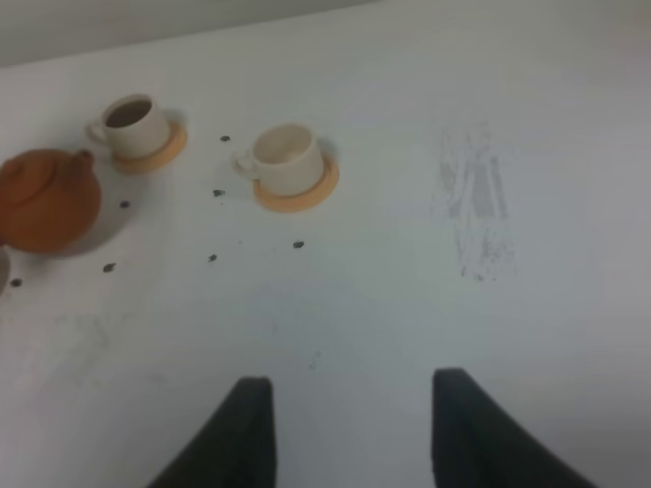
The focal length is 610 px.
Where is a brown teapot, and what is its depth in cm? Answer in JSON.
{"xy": [51, 193], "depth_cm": 44.5}
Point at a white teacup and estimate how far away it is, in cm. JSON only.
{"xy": [286, 160], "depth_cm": 52.1}
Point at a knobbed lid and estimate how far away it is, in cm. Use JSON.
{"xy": [27, 173], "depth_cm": 45.1}
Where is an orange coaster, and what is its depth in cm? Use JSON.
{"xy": [132, 167], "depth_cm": 57.6}
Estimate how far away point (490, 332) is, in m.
0.393
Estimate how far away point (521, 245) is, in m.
0.432
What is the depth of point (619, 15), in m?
0.577
